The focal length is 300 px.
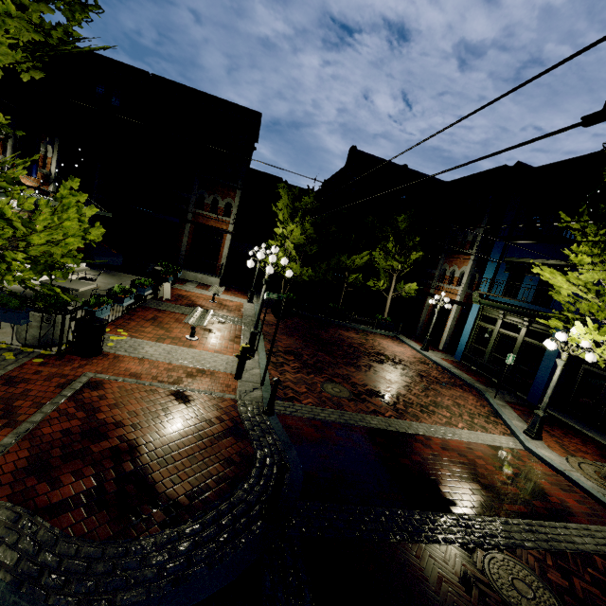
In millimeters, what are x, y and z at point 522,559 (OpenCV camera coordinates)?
(3558, 4157, 4918)

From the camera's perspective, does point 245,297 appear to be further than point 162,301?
Yes

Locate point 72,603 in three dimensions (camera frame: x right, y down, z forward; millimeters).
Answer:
(-2210, 2882, 2904)

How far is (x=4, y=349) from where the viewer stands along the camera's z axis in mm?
6629

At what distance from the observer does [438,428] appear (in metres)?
8.77

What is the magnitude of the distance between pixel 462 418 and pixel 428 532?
5.95 metres

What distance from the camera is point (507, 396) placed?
1339 cm

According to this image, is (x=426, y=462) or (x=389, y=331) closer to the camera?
(x=426, y=462)

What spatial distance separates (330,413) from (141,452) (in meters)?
4.58

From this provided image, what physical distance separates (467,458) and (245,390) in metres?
5.78

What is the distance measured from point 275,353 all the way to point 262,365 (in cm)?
180

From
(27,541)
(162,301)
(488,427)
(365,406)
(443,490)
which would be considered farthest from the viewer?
(162,301)

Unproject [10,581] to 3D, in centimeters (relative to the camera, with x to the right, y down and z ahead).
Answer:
(-280, 267, 291)

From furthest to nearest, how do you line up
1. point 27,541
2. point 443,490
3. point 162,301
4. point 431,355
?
point 431,355, point 162,301, point 443,490, point 27,541

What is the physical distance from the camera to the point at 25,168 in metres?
12.1

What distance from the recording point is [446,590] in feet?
13.3

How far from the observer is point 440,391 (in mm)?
12094

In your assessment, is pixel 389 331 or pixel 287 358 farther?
pixel 389 331

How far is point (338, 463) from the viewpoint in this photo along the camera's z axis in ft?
19.8

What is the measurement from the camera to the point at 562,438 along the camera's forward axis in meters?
10.2

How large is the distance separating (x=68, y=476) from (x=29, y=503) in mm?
476

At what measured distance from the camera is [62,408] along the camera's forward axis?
5359 mm

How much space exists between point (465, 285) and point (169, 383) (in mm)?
18632
